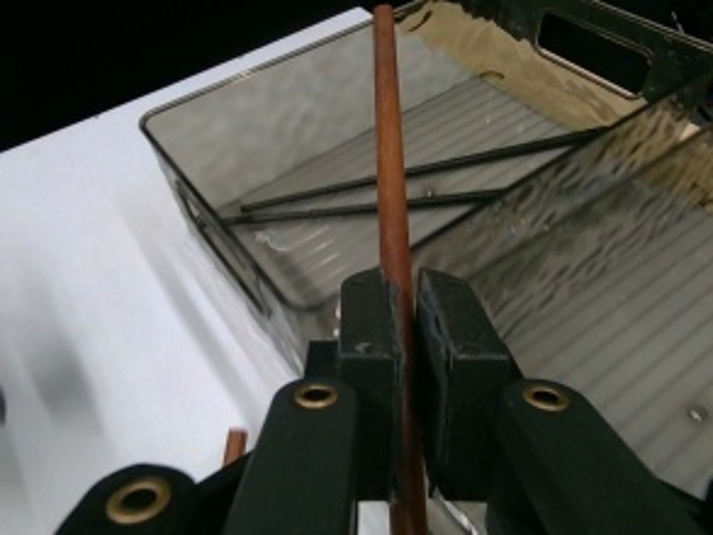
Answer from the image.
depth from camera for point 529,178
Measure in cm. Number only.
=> 21.9
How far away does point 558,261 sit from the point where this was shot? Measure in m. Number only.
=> 0.232
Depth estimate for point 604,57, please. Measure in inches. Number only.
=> 12.8
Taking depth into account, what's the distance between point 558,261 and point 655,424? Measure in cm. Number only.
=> 8.0
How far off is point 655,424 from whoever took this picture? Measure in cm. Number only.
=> 22.5
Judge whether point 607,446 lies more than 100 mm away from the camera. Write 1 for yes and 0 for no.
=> 0
